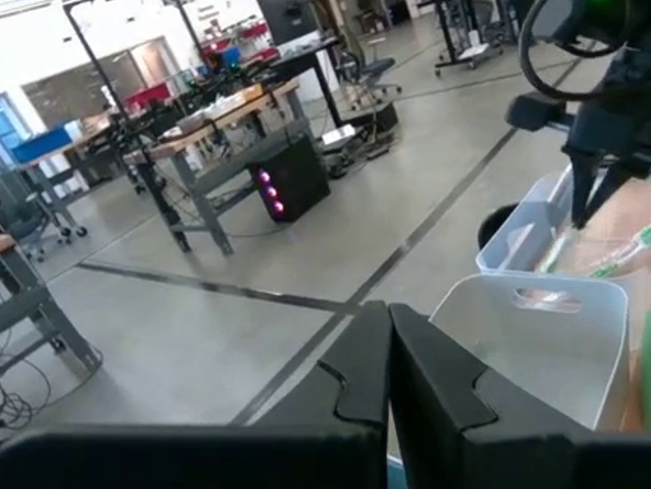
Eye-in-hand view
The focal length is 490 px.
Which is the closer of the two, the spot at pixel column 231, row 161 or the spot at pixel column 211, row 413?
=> The spot at pixel column 211, row 413.
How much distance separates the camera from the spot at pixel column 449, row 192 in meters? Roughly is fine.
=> Approx. 3.1m.
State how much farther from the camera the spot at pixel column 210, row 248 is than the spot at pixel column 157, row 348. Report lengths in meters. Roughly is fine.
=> Approx. 1.2m.
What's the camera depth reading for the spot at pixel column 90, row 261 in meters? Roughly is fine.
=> Approx. 4.9m.
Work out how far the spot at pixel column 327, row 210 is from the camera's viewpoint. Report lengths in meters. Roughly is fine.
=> Approx. 3.6m.
